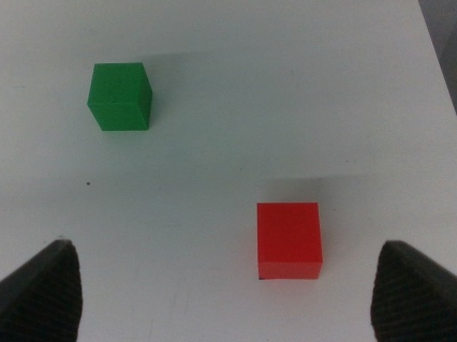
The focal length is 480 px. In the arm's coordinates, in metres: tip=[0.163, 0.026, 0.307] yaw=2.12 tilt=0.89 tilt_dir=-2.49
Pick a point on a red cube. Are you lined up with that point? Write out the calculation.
Red cube: pixel (290, 239)
Spot straight below the gripper: below the image
Error right in the image ≈ 0.032 m
Error up in the image ≈ 0.096 m
Image right, in the arm's axes = (cos(yaw), sin(yaw)) = (cos(2.12), sin(2.12)) = (-0.522, 0.853)
Image up, in the arm's axes = (-sin(yaw), cos(yaw)) = (-0.853, -0.522)
Move = error right × image right + error up × image up = 0.032 × (-0.522, 0.853) + 0.096 × (-0.853, -0.522) = (-0.099, -0.023) m
Target = tip + move = (0.163, 0.026) + (-0.099, -0.023) = (0.064, 0.003) m
Length of the move = √((-0.099)² + (-0.023)²) = 0.102 m
Lined up (within 0.02 m)? 0.102 ≥ 0.02, so no
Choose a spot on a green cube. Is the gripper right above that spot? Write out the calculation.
Green cube: pixel (119, 97)
Spot straight below the gripper: below the image
Error right in the image ≈ -0.114 m
Error up in the image ≈ 0.241 m
Image right, in the arm's axes = (cos(yaw), sin(yaw)) = (cos(2.12), sin(2.12)) = (-0.522, 0.853)
Image up, in the arm's axes = (-sin(yaw), cos(yaw)) = (-0.853, -0.522)
Move = error right × image right + error up × image up = -0.114 × (-0.522, 0.853) + 0.241 × (-0.853, -0.522) = (-0.146, -0.223) m
Target = tip + move = (0.163, 0.026) + (-0.146, -0.223) = (0.017, -0.197) m
Length of the move = √((-0.146)² + (-0.223)²) = 0.267 m
Lined up (within 0.02 m)? 0.267 ≥ 0.02, so no
